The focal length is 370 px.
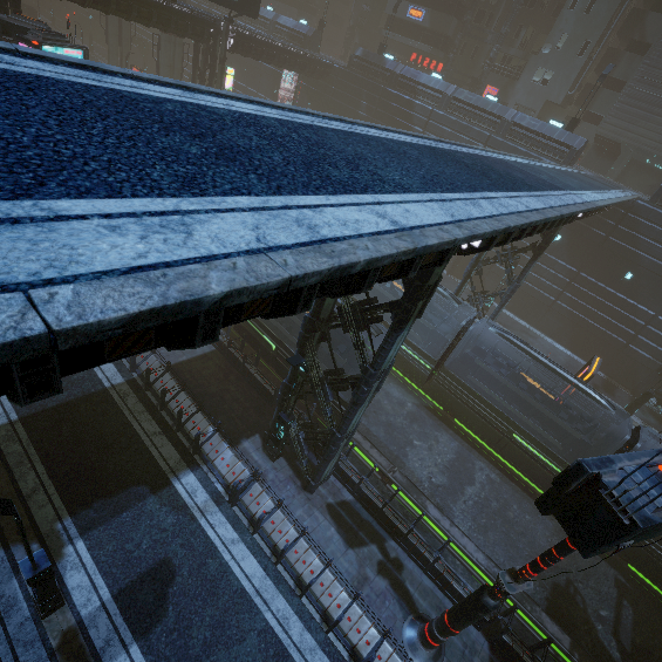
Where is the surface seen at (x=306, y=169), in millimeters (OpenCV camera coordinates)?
(-277, -1878, 4343)

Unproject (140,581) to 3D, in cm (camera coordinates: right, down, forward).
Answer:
(-540, 710, 1084)

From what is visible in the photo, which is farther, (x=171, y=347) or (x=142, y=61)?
(x=142, y=61)

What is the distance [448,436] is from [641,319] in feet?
63.7

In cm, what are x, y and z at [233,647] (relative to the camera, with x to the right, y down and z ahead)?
(-263, 860, 1033)

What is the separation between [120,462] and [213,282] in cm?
1388

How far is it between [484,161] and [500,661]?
624 inches

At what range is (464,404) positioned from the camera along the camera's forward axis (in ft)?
64.7

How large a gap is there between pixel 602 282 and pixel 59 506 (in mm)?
35429

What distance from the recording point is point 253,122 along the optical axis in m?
5.34

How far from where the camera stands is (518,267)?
3220 cm

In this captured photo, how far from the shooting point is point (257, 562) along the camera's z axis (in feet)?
39.6

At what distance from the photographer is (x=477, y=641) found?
1221cm

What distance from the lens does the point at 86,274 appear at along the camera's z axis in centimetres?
183

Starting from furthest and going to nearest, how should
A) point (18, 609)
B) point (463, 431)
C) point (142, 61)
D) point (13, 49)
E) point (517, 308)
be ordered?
point (142, 61), point (517, 308), point (463, 431), point (18, 609), point (13, 49)

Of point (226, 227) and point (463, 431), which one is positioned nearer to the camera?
point (226, 227)

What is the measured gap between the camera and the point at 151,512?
12296 mm

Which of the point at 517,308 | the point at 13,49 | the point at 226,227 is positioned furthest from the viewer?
the point at 517,308

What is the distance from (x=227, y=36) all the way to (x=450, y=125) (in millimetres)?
19968

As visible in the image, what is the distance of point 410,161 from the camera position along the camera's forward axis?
7051 mm

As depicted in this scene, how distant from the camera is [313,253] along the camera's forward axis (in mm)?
2656

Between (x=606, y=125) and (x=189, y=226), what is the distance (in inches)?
1782

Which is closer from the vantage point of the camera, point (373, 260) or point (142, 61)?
point (373, 260)
